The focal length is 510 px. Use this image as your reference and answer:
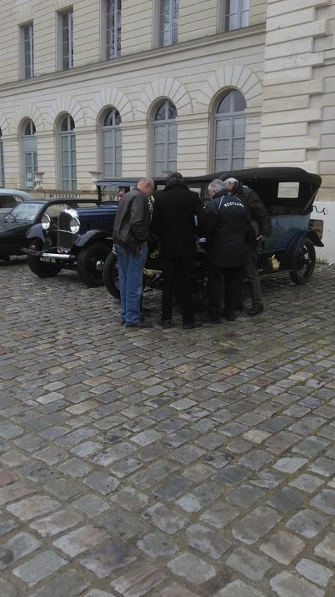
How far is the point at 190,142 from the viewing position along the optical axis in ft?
58.9

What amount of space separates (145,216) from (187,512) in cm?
372

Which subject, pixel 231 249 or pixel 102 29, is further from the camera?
pixel 102 29

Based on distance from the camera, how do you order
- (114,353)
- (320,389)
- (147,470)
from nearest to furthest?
(147,470) → (320,389) → (114,353)

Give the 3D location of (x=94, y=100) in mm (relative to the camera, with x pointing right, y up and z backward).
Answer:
(-3094, 8418, -21333)

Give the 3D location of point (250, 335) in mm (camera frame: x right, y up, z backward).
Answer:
(954, -431, -5820)

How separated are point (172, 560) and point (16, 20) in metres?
28.4

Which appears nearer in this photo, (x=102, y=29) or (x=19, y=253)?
(x=19, y=253)

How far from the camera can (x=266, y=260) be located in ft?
25.4

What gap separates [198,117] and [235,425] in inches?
617

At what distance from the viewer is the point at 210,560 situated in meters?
2.36

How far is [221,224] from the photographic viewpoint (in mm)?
6058

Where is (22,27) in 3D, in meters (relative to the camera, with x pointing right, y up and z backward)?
(-7.28, 13.63, -25.25)

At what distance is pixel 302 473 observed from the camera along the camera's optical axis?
307 cm

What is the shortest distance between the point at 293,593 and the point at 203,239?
4.77 metres

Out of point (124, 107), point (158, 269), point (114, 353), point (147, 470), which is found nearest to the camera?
point (147, 470)

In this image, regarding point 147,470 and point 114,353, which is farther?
point 114,353

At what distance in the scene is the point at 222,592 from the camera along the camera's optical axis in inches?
85.7

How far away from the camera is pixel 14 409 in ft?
12.8

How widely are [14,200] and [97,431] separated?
10490mm

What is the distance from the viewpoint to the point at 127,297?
602cm

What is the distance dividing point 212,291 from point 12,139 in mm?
23597

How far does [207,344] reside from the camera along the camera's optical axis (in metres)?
5.50
